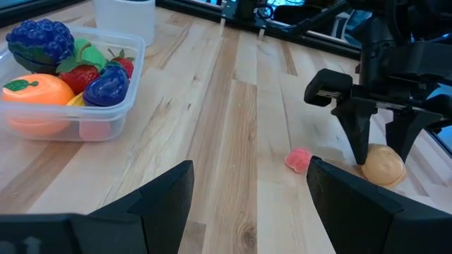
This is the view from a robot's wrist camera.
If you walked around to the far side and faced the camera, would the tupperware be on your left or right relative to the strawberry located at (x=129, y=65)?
right
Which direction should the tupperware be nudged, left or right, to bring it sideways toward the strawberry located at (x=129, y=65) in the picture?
right
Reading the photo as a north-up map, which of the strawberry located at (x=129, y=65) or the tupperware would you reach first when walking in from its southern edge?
the tupperware
